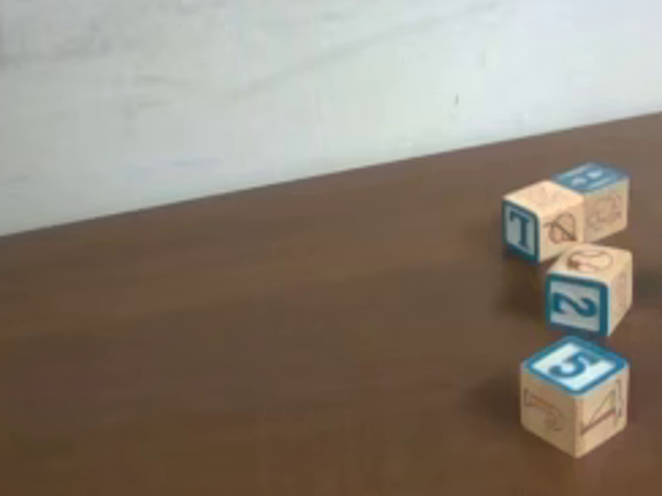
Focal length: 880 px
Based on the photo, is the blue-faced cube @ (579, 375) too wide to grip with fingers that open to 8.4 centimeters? no
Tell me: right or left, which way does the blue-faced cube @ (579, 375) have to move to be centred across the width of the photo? left
